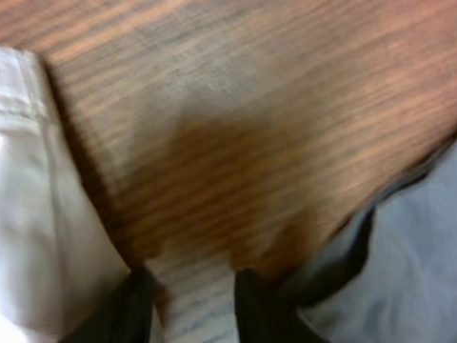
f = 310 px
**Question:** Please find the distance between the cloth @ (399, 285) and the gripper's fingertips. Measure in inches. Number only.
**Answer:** 2.6

